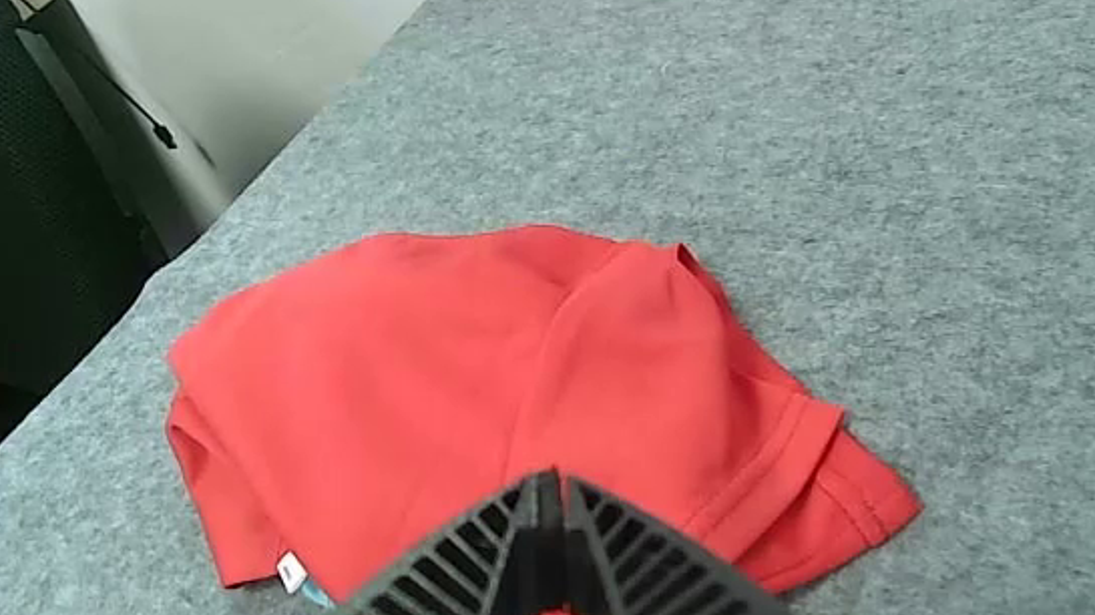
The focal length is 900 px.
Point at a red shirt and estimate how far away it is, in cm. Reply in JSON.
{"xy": [441, 380], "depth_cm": 28.0}
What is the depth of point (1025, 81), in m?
0.356
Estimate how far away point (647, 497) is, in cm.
24.5
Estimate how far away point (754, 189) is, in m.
0.364
